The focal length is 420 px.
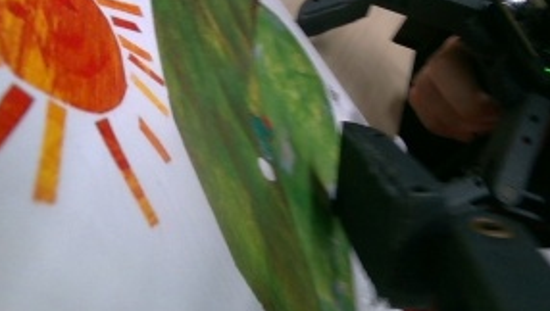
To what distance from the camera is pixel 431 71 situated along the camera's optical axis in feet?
0.72

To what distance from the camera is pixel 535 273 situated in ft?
0.20

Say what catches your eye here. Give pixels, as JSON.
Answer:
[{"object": "cover", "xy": [54, 93]}]

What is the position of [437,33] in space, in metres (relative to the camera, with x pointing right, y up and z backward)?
(0.080, 0.061, -0.214)

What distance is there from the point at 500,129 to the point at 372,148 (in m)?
0.11

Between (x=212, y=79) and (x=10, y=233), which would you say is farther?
(x=212, y=79)

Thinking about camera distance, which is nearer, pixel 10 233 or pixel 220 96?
pixel 10 233

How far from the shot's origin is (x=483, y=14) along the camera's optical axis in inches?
7.24

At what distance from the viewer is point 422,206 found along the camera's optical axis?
2.87 inches

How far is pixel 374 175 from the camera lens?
8.3cm

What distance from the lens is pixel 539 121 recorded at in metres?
0.17

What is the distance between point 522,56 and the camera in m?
0.18

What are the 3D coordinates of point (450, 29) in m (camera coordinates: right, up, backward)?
(0.079, 0.057, -0.196)

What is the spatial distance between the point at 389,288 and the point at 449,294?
0.041ft

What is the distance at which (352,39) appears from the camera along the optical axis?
257mm

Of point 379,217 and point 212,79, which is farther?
point 212,79
